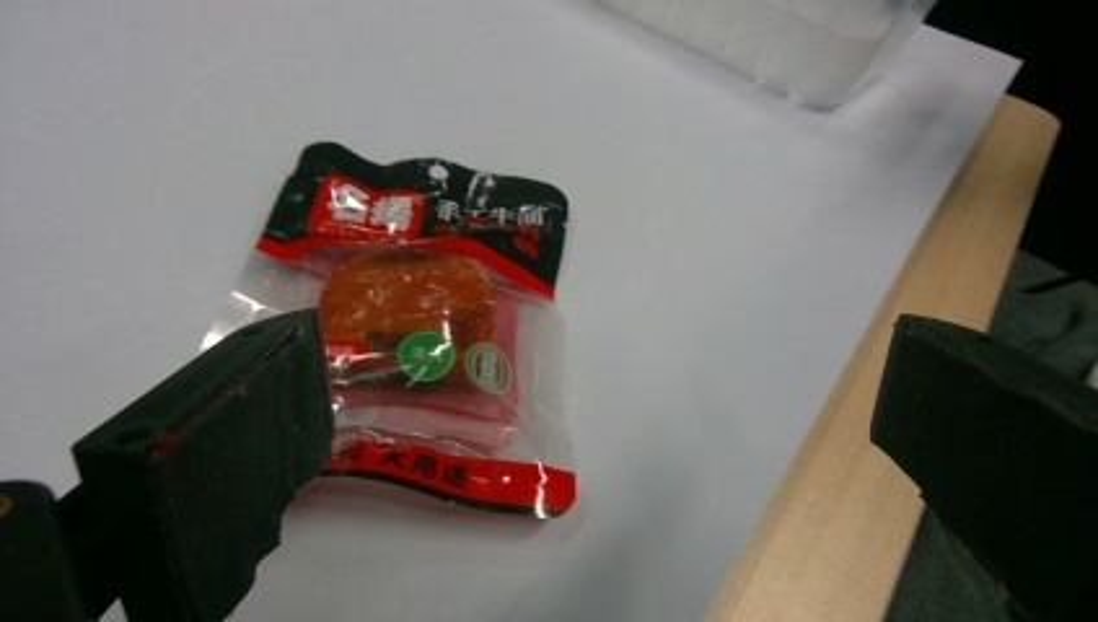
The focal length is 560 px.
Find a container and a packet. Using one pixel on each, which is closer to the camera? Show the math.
Container: pixel (814, 47), depth ≈ 35.2 cm
Packet: pixel (413, 244), depth ≈ 21.0 cm
Comparison: 21.0 < 35.2
Closer to the camera: packet
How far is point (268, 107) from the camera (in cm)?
28.5
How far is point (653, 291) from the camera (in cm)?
23.9
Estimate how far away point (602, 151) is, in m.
0.305
